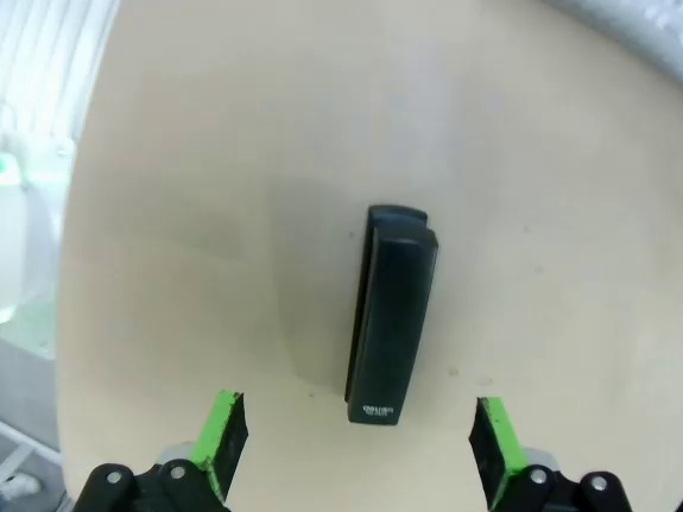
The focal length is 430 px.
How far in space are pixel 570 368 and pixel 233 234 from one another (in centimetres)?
23.4

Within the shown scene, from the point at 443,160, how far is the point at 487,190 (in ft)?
0.101

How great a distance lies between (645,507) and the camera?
0.287m

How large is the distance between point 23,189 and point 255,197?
29.8 centimetres

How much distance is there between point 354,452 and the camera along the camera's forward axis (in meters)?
0.265

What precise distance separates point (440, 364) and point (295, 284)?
101 mm

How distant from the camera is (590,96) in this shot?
221 mm

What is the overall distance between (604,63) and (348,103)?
0.549 ft

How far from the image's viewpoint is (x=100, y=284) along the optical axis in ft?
0.800

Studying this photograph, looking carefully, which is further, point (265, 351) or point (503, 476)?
point (265, 351)

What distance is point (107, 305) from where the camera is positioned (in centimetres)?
24.6

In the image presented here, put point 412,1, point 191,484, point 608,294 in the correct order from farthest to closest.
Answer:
point 608,294 → point 412,1 → point 191,484

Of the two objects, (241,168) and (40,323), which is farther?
(40,323)

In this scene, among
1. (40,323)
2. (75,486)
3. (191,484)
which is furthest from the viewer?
(40,323)

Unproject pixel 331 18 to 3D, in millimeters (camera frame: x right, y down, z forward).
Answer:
(-5, -133, 215)

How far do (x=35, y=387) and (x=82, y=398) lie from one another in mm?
1156

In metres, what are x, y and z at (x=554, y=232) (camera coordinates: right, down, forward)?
(0.128, -0.015, 0.237)

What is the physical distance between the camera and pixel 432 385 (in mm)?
255

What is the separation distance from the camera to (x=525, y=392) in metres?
0.257

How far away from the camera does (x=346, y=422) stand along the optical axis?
260 millimetres

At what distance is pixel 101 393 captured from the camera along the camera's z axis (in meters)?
0.258

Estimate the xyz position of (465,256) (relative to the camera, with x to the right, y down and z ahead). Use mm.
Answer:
(71, 0, 240)

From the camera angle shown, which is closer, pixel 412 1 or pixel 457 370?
pixel 412 1
